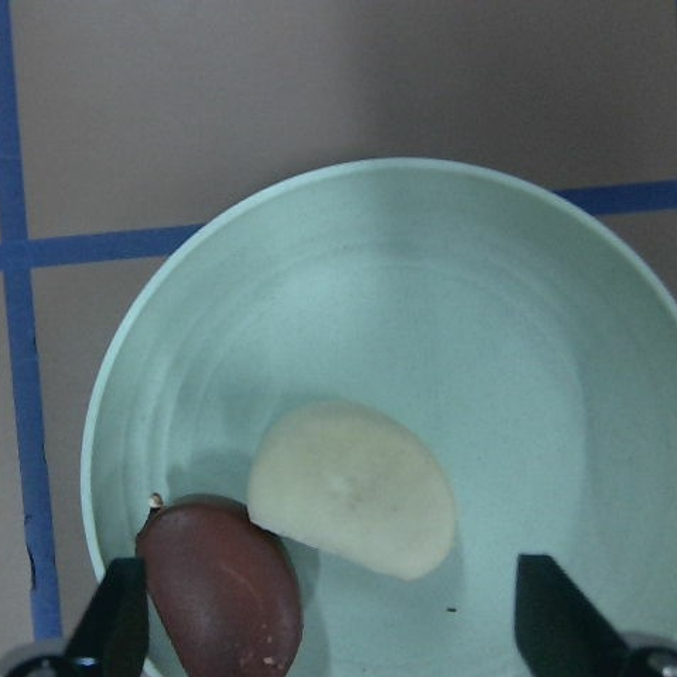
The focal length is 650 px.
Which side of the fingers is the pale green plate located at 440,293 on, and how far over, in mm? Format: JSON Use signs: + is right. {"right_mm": 43}
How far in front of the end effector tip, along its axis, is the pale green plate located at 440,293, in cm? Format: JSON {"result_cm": 6.9}
